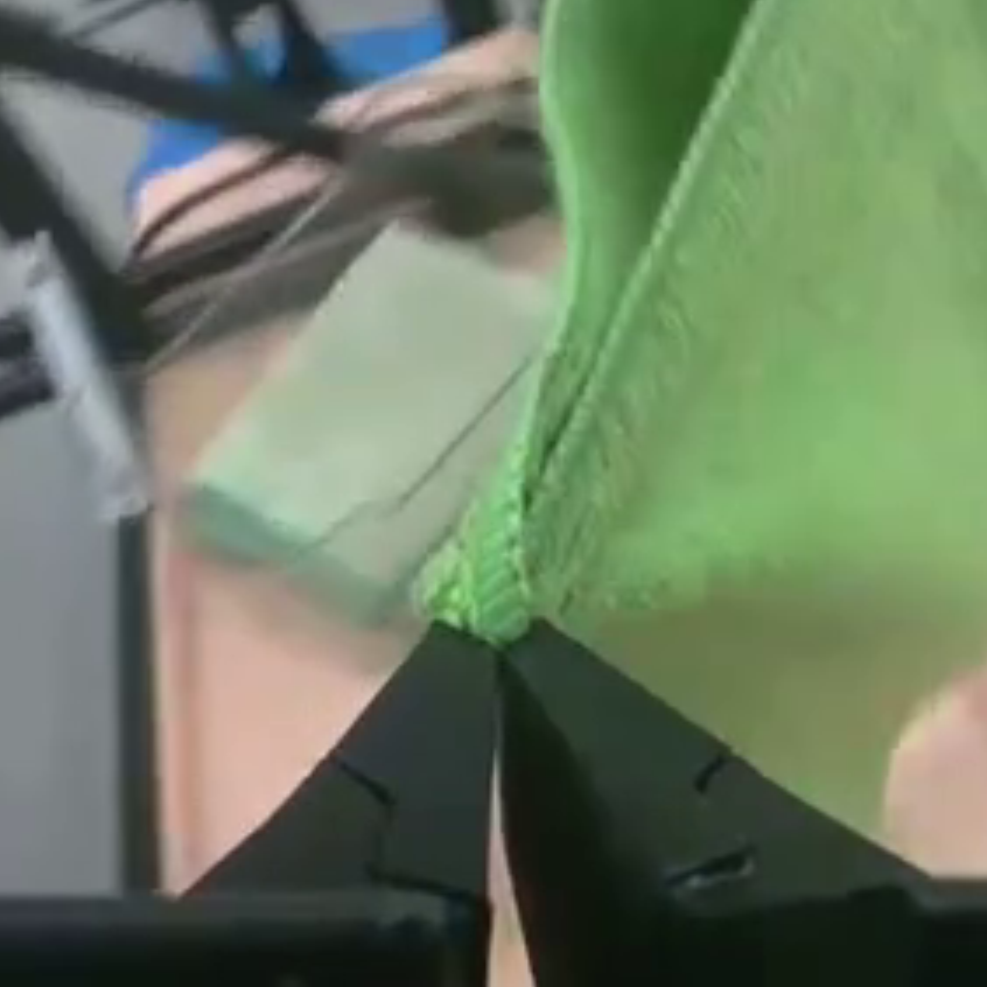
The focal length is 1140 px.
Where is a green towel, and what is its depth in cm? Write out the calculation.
Location: (358, 449)
Endpoints: (283, 568), (477, 252)
Size in pixels = sqrt((477 - 283)^2 + (568 - 252)^2) = 371 px
Real size ≈ 17.9 cm
Depth = focal length * real size / size in pixels = 1140 * 17.9 / 371 = 55.0 cm
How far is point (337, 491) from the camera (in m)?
0.511
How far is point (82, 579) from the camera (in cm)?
168.2
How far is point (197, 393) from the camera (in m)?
0.634
